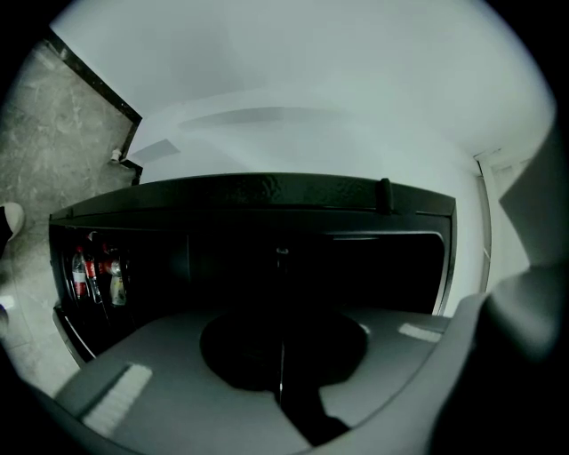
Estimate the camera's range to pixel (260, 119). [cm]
about 46.3 cm
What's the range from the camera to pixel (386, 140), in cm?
about 47.4 cm
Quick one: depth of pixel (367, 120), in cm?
about 46.8 cm
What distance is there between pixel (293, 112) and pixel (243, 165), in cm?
about 31.5 cm
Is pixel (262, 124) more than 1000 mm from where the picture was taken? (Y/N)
N
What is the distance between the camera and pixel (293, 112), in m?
about 0.461 m
